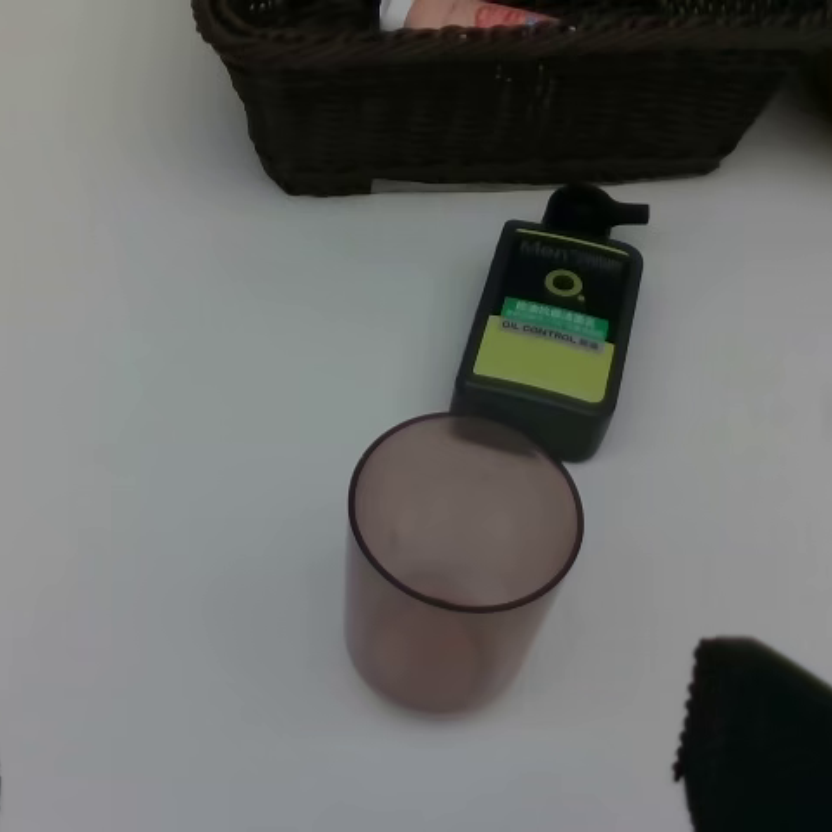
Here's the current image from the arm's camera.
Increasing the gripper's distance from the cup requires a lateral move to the left.
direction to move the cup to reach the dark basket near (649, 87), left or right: right
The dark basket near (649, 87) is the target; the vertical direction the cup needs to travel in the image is up.
